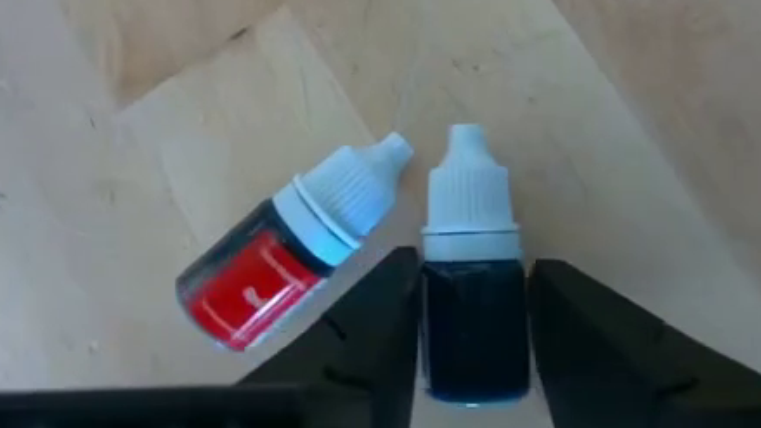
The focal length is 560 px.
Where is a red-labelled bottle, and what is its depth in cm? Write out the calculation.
Position in the image: (273, 260)
Opposite edges: (200, 325), (406, 142)
Apparent size = sqrt((406 - 200)^2 + (325 - 142)^2) = 276 px
Actual size ≈ 5.0 cm
Distance from the camera = focal length * actual size / apparent size = 560 * 5.0 / 276 = 10.1 cm
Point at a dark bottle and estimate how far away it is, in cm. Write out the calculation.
Position in the image: (472, 271)
Opposite edges: (461, 125), (479, 405)
Apparent size = sqrt((479 - 461)^2 + (405 - 125)^2) = 281 px
Actual size ≈ 5.0 cm
Distance from the camera = focal length * actual size / apparent size = 560 * 5.0 / 281 = 10.0 cm
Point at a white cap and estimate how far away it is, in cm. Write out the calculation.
Position in the image: (468, 233)
Opposite edges: (429, 193), (508, 193)
Apparent size = 508 - 429 = 79 px
Actual size ≈ 1.4 cm
Distance from the camera = focal length * actual size / apparent size = 560 * 1.4 / 79 = 9.9 cm
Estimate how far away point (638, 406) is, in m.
0.064
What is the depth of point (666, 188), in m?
0.109
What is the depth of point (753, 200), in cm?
10.7
